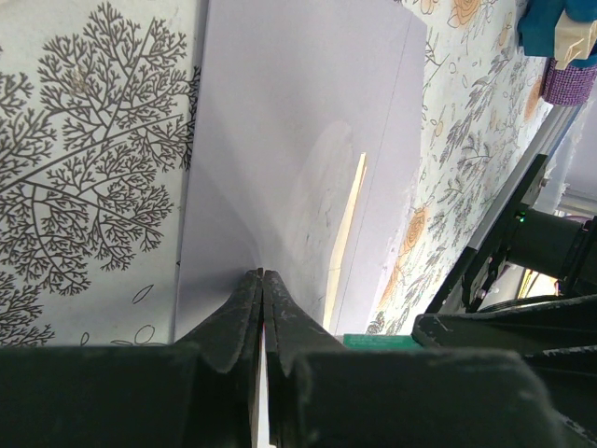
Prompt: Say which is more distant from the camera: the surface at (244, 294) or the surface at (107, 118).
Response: The surface at (244, 294).

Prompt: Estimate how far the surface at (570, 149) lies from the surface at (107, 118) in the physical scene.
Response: 742 mm.

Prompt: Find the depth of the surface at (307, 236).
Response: 172 mm.

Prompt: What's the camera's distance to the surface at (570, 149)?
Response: 659 mm.

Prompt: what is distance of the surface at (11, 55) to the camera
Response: 73 mm.

